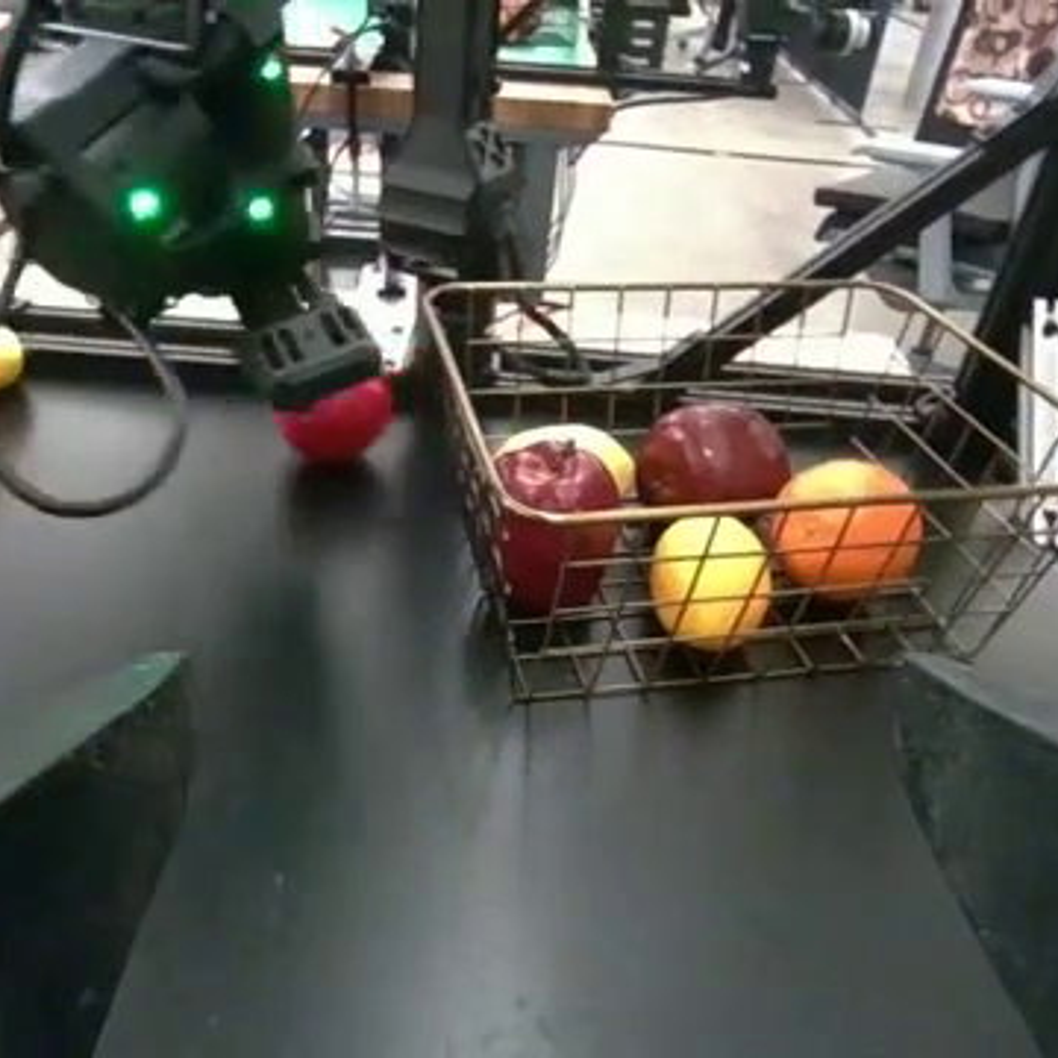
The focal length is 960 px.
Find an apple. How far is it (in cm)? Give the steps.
Position in the image: (712, 456)
Edges: (639, 454), (786, 454)
Size in the image = 786 - 639 = 147 px
Physical size ≈ 7.7 cm
Distance = focal length · physical size / size in the image = 960 · 7.7 / 147 = 50.3 cm
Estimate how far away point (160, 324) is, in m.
0.701
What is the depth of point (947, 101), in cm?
354.9
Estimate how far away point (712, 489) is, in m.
0.486
